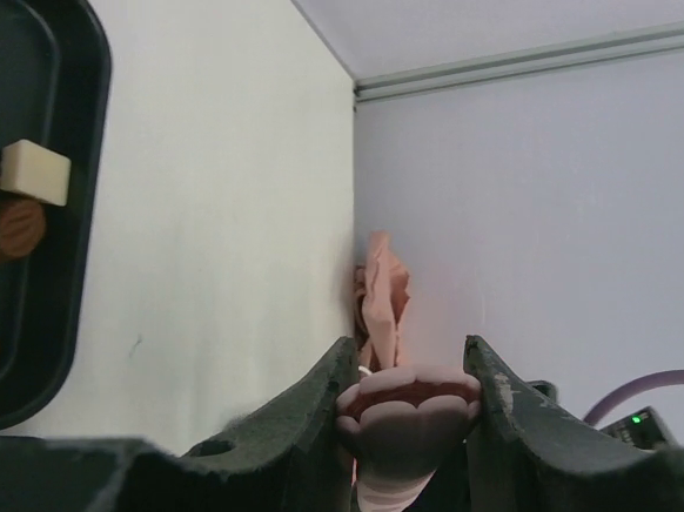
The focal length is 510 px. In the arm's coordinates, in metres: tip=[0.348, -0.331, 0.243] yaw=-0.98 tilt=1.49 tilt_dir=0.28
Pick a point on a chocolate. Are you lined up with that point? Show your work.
Chocolate: at (13, 229)
Spot straight below the gripper: left of the picture
Gap right in the picture ≈ 0.022 m
Gap up in the picture ≈ 0.079 m
Picture right, in the arm's axes = (cos(yaw), sin(yaw)) = (cos(-0.98), sin(-0.98)) = (0.557, -0.830)
Picture up, in the arm's axes = (-sin(yaw), cos(yaw)) = (0.830, 0.557)
Move = gap right × picture right + gap up × picture up = 0.022 × (0.557, -0.830) + 0.079 × (0.830, 0.557) = (0.078, 0.026) m
Goal = tip + move = (0.348, -0.331) + (0.078, 0.026) = (0.426, -0.305) m
Length of the move = √(0.078² + 0.026²) = 0.082 m
Lined up (within 0.02 m)? 0.082 ≥ 0.02, so no
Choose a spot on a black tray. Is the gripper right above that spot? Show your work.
Black tray: at (34, 44)
Spot straight below the gripper: left of the picture
Gap right in the picture ≈ 0.011 m
Gap up in the picture ≈ 0.190 m
Picture right, in the arm's axes = (cos(yaw), sin(yaw)) = (cos(-0.98), sin(-0.98)) = (0.557, -0.830)
Picture up, in the arm's axes = (-sin(yaw), cos(yaw)) = (0.830, 0.557)
Move = gap right × picture right + gap up × picture up = 0.011 × (0.557, -0.830) + 0.190 × (0.830, 0.557) = (0.164, 0.097) m
Goal = tip + move = (0.348, -0.331) + (0.164, 0.097) = (0.512, -0.234) m
Length of the move = √(0.164² + 0.097²) = 0.191 m
Lined up (within 0.02 m)? 0.191 ≥ 0.02, so no
